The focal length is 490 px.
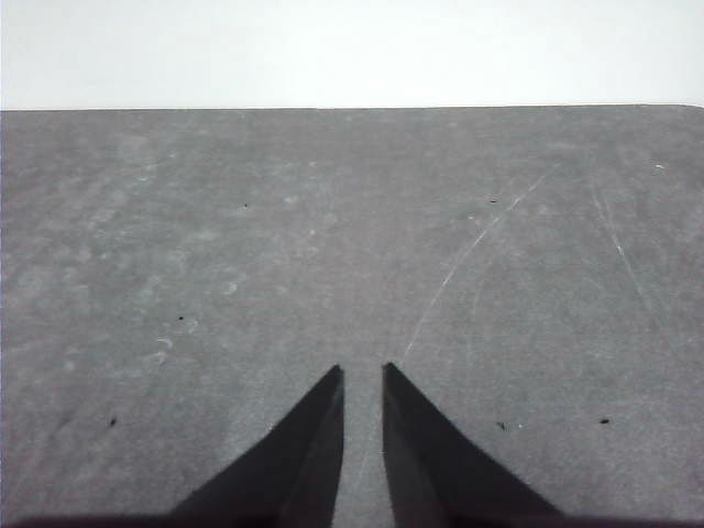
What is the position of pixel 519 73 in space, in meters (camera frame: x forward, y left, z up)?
(0.648, -0.207, 0.247)

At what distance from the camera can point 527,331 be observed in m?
0.312

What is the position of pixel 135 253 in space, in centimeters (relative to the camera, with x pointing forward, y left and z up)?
(38.0, 17.2, 0.7)

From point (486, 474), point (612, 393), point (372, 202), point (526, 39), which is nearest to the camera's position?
point (486, 474)

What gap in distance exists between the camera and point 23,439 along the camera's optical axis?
0.798ft

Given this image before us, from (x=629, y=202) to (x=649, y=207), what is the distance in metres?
0.016

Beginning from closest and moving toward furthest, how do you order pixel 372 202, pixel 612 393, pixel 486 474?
pixel 486 474
pixel 612 393
pixel 372 202

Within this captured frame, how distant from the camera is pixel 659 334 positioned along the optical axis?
30.9cm

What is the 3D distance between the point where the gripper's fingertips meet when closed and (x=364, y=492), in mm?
124

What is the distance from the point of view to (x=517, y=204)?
451 millimetres

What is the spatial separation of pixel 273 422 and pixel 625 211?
0.358 metres

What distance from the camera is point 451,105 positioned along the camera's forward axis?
2.212ft

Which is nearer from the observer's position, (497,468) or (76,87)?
(497,468)

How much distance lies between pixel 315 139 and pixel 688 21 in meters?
0.487

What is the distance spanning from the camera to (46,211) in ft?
1.425

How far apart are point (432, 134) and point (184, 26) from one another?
0.331m

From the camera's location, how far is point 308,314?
323 mm

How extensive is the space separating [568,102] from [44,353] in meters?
0.664

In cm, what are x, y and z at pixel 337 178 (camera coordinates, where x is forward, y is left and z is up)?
(49.3, 2.4, 8.4)

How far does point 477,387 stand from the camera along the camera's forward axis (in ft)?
0.898

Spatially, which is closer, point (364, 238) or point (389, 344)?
point (389, 344)

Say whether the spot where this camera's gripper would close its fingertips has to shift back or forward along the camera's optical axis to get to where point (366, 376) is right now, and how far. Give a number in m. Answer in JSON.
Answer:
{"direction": "forward", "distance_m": 0.156}

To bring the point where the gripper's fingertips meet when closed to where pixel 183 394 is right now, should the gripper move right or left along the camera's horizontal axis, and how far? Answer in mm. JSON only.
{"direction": "left", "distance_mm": 97}

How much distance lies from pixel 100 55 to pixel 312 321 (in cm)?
52.1

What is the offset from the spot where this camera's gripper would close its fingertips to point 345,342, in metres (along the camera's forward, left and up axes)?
(0.179, 0.010, -0.019)

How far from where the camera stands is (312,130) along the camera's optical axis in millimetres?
609

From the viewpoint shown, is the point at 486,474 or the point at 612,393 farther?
the point at 612,393
